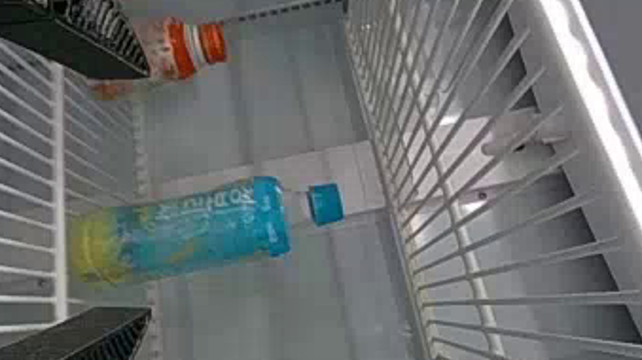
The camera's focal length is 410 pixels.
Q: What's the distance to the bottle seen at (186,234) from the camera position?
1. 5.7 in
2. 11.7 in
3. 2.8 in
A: 2
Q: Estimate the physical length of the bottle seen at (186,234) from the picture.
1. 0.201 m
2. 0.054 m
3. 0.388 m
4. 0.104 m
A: 1
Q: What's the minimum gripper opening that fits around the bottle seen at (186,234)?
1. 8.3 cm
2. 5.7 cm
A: 2
